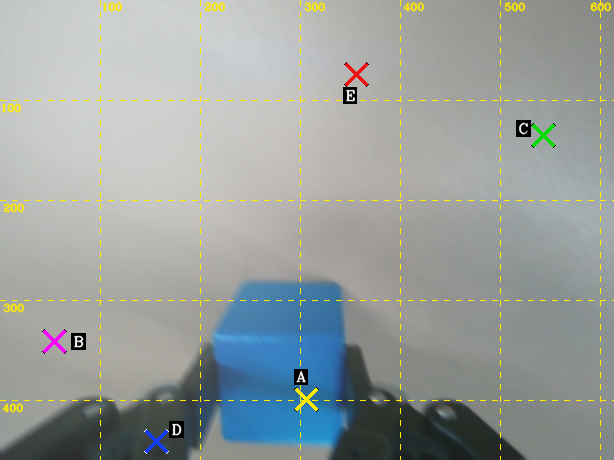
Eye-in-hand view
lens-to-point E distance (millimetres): 154
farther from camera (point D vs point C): point C
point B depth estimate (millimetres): 197
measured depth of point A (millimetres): 141
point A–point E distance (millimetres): 132
